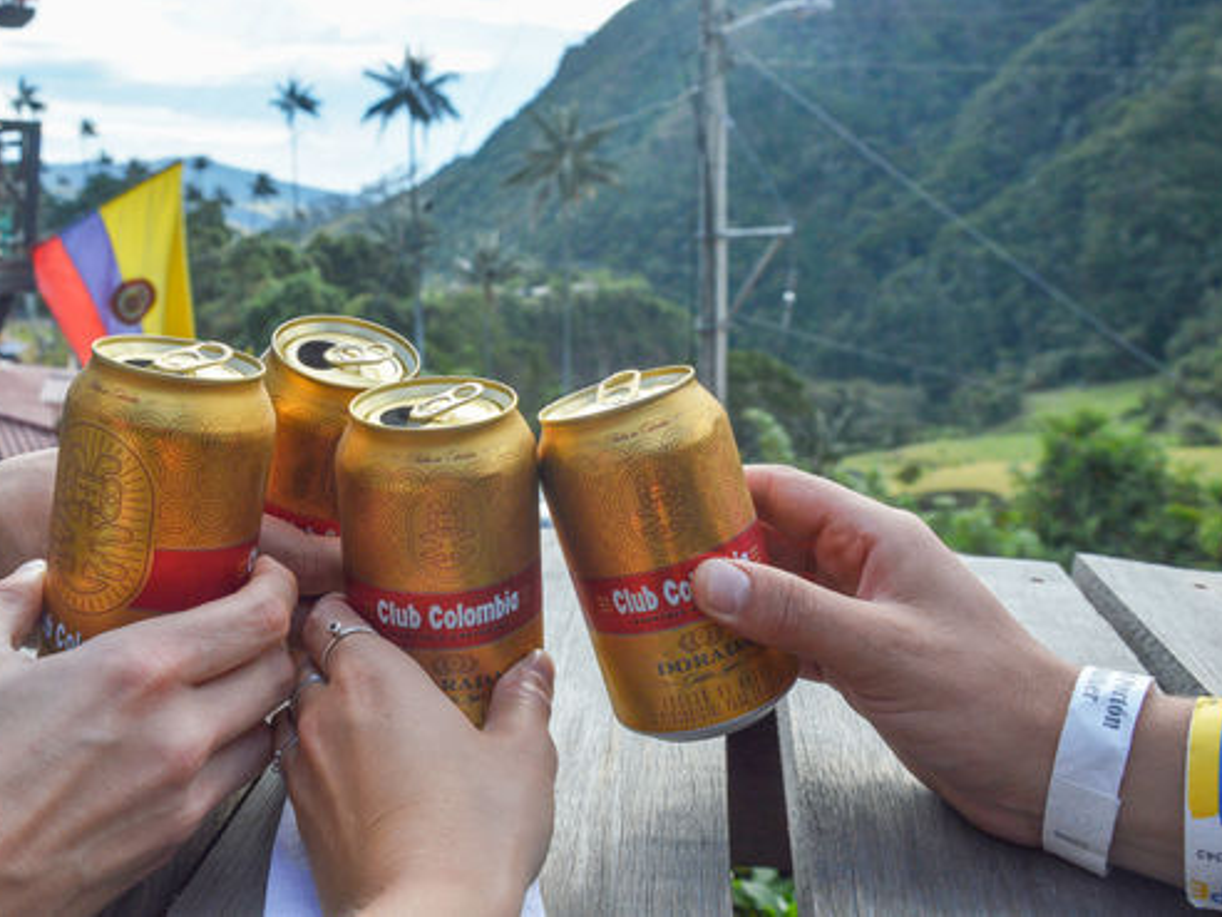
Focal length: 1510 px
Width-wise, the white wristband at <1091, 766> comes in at 0.9 inches.
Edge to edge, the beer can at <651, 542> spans 2.4 inches.
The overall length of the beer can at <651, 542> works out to 4.6 inches.
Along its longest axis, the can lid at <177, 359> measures 2.2 inches.
